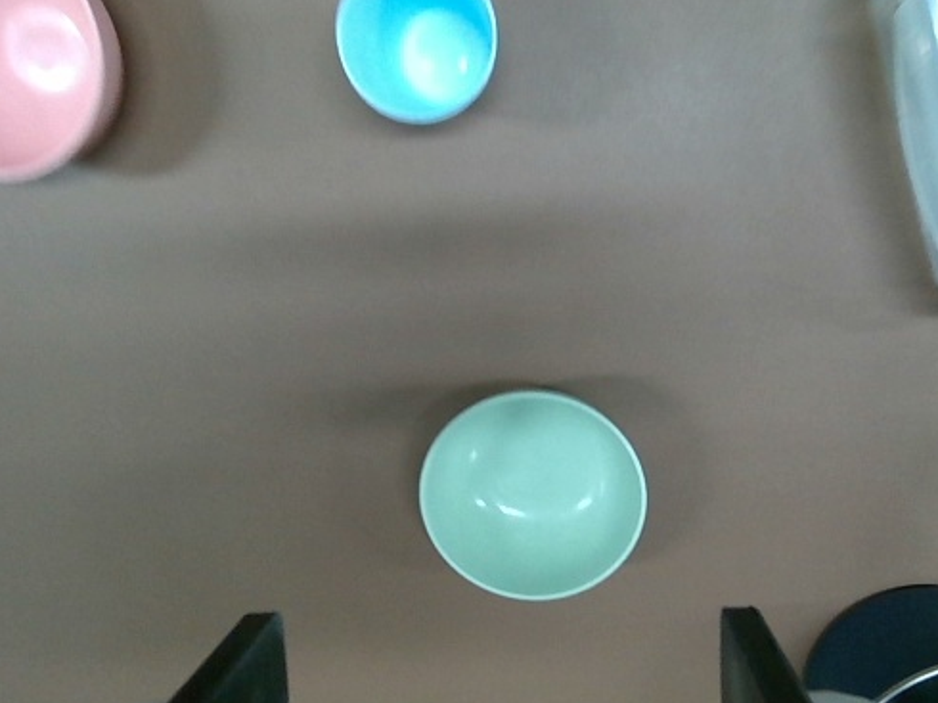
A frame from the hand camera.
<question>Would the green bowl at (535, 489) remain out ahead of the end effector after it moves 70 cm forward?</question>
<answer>No</answer>
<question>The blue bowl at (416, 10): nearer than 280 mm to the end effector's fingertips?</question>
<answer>No</answer>
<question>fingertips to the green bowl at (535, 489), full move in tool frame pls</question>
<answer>0.1 cm right, then 7.1 cm down, then 31.9 cm forward</answer>
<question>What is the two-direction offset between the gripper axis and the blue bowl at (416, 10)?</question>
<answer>6.3 cm left, then 21.6 cm up</answer>
